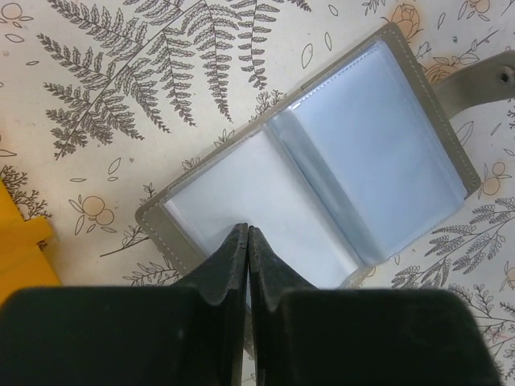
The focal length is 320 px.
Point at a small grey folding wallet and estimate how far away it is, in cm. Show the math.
Pixel: (351, 169)
Edges: (293, 93), (405, 246)
Span in pixels = √((405 − 293)² + (246 − 93)²) = 190 px
True span ≈ 10.0 cm
Depth = focal length × true span / span in pixels = 320 × 10.0 / 190 = 16.8 cm
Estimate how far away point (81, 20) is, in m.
0.14
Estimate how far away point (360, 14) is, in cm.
15.9
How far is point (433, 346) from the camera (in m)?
0.03
